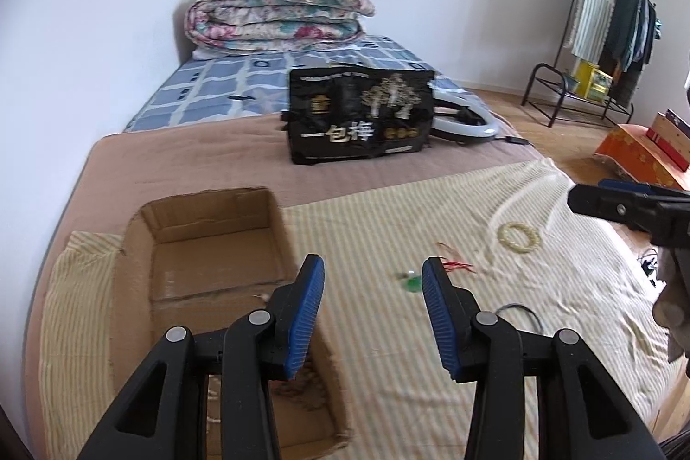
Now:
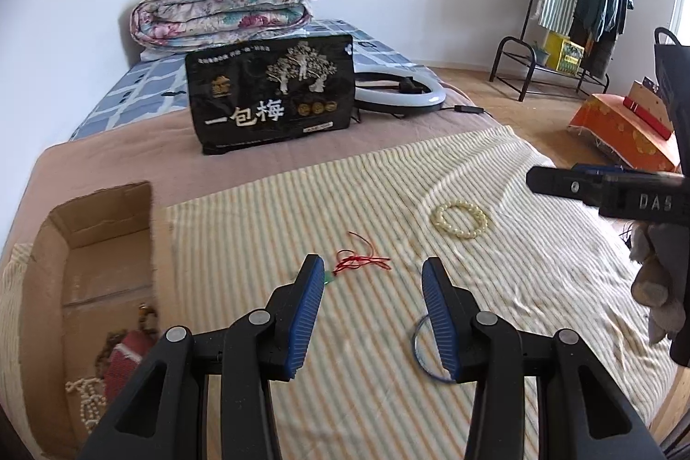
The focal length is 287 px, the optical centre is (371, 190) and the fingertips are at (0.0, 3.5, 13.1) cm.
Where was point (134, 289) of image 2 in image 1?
[245, 286]
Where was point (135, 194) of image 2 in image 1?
[249, 197]
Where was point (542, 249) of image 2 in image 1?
[577, 264]
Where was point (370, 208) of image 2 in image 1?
[452, 223]
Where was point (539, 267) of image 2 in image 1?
[575, 278]
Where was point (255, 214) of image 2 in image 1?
[358, 223]
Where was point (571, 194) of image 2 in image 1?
[616, 216]
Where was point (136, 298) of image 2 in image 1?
[248, 295]
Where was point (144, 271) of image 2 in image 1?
[255, 270]
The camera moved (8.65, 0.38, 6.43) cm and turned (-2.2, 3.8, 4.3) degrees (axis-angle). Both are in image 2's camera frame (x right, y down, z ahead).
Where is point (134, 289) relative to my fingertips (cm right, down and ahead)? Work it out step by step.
In image 1: (245, 286)
Lens distortion: too large to triangulate
Depth: about 18.6 cm
Right of the camera: about -22.0 cm
Down from the camera: about 9.2 cm
Offset = (right, down, depth) - fingertips = (-22.0, 9.2, 18.6) - (0.0, 3.5, 13.1) = (-22.0, 5.7, 5.5) cm
Would the fingertips close on that exact spot? no
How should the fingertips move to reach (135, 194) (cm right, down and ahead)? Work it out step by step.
In image 1: (249, 197)
Lens distortion: too large to triangulate
Depth: about 21.3 cm
Right of the camera: about -23.4 cm
Down from the camera: about 0.3 cm
Offset = (right, down, depth) - fingertips = (-23.4, 0.3, 21.3) - (0.0, 3.5, 13.1) = (-23.4, -3.2, 8.2) cm
Would the fingertips close on that exact spot? no
